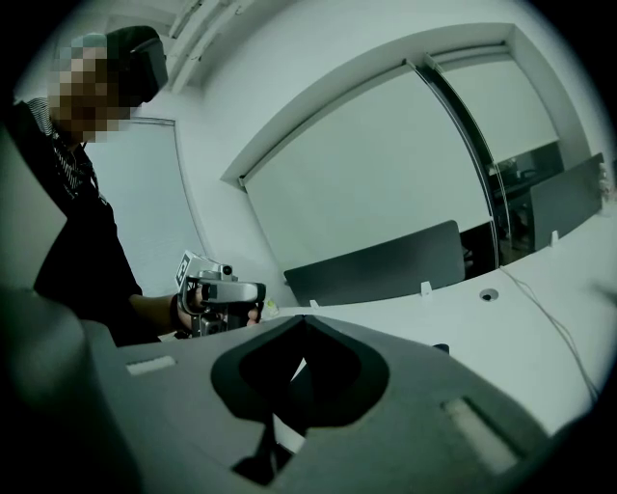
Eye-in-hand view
The range from the camera to the surface at (356, 202) is 67 centimeters.
Of the pair the surface at (384, 127) and the surface at (170, 241), the one farther out is the surface at (170, 241).
The range from the camera to the surface at (321, 205) is 76 centimeters.
In this image, the depth of the surface at (186, 246) is roughly 66 centimeters.
